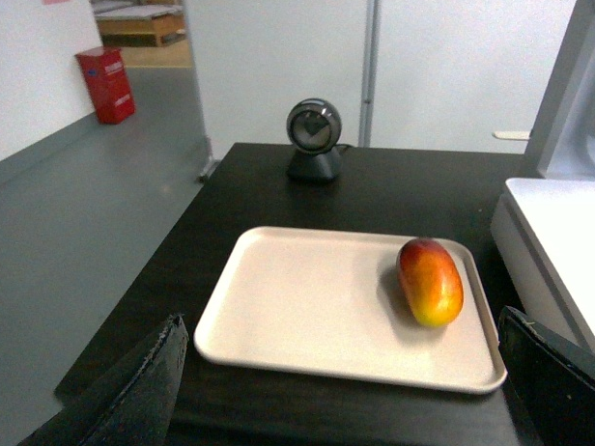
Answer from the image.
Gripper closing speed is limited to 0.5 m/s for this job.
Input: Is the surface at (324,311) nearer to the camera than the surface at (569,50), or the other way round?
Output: the surface at (324,311)
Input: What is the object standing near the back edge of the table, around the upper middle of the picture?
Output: It is a round black device on a stand that looks like a webcam.
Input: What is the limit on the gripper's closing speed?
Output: 0.5 m/s
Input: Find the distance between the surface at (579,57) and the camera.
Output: 47.4 cm
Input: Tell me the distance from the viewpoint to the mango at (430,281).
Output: 38.2 cm
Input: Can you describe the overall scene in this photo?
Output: A dark table holds a shallow cream tray with a reddish-orange, mango-like fruit in it, and a round black camera-like device stands behind the tray. Dark gripper fingers reach in from the lower corners. A grey floor and pale panels are visible in the background.
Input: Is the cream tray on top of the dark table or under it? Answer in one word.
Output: On
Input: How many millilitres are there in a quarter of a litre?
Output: There are 250 millilitres in a quarter of a litre.
